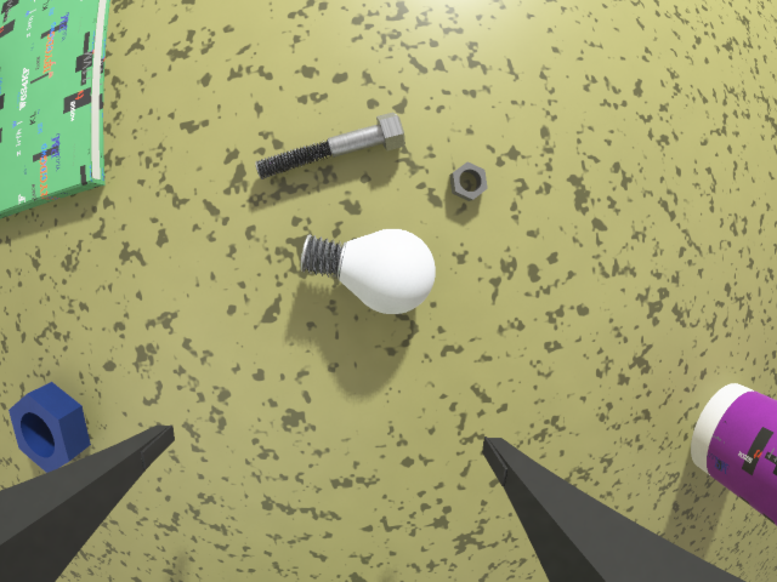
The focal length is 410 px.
<question>In the direction the gripper is pointing, how far off is the book at (7,127)?</question>
<answer>About 43 mm.</answer>
<question>how much do we shift the wrist sideways to center the fingers on the nut at (478,177)</question>
<answer>55 mm to the right.</answer>
<question>What planar nudge makes the fingers point straight at the book at (7,127)?</question>
<answer>167 mm to the left / 122 mm up.</answer>
<question>is the gripper right of the nut at (60,422)</question>
<answer>Yes.</answer>
<question>how far do I still have to push forward to be even with the bulb at (376,268)</question>
<answer>About 27 mm.</answer>
